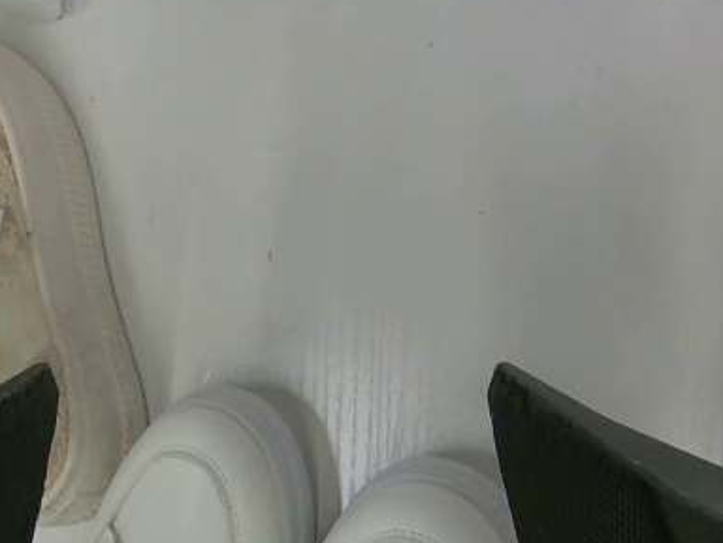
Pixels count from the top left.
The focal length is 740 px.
Question: How far is pixel 230,125 from me, looking through this camera? No need to be exact. Don't use digits.
Answer: three hundred twenty-two millimetres

Question: How far is pixel 661,219 from me, looking through this camera? No need to be exact. Don't use digits.
Answer: two hundred sixty millimetres

Question: How far is pixel 253,438 from me, looking through this camera? No need to be exact. Don't use digits.
Answer: two hundred sixty-two millimetres

Question: How far is pixel 524,334 from me, looking through this camera? No need to be exact. Don't use digits.
Answer: two hundred sixty-nine millimetres

Question: How far is pixel 238,379 from me, looking through this camera? No need to be exact. Don't use digits.
Answer: three hundred four millimetres

Question: How far is pixel 678,40 from me, looking through this camera? No need to be exact. Don't use digits.
Answer: two hundred sixty-seven millimetres

